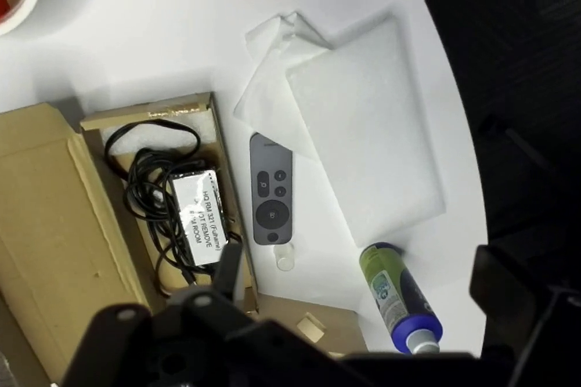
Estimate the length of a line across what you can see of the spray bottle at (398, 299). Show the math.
Actual size ~ 4.8 cm
Edges: (378, 309), (420, 290)
Size in pixels = sqrt((420 - 378)**2 + (309 - 290)**2) = 46 px
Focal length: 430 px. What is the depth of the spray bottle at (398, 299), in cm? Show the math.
Distance from the camera = focal length * actual size / size in pixels = 430 * 4.8 / 46 = 44.9 cm
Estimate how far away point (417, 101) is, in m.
0.452
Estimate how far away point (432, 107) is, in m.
0.457
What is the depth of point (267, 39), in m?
0.407
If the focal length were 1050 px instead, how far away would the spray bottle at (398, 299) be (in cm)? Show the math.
Distance from the camera = focal length * actual size / size in pixels = 1050 * 4.8 / 46 = 109.6 cm
